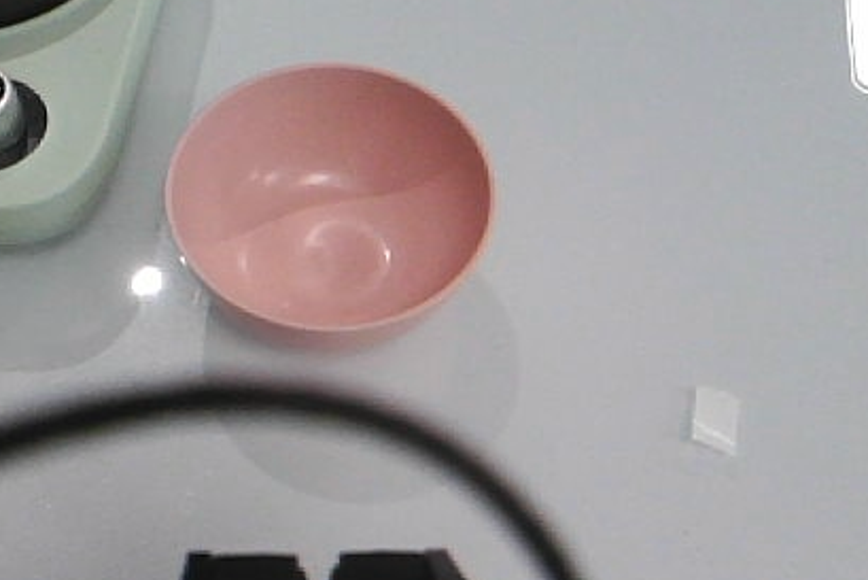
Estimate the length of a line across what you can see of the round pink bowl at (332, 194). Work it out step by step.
True size ≈ 13.2 cm
Edges: (166, 201), (491, 201)
Size in the image = 491 - 166 = 325 px
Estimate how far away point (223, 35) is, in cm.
54.2
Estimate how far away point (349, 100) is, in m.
0.469
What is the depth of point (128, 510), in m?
0.420
